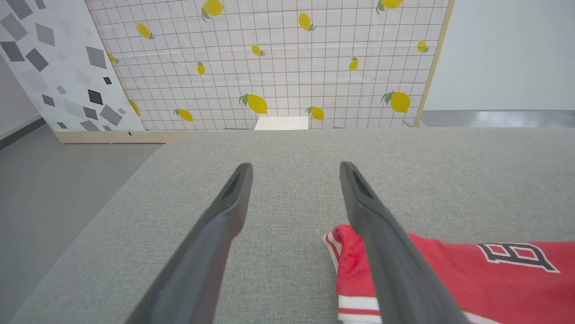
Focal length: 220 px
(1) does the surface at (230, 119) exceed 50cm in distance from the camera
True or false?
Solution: true
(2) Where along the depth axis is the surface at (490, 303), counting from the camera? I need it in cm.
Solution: Approximately 16.8cm.
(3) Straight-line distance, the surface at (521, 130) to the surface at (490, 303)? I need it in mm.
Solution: Roughly 408mm.
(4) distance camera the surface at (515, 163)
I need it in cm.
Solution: Its depth is about 31.1cm.
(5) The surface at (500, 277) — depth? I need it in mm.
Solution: Its depth is about 185mm.
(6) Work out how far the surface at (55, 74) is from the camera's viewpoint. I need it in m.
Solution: Looks like 0.879m.
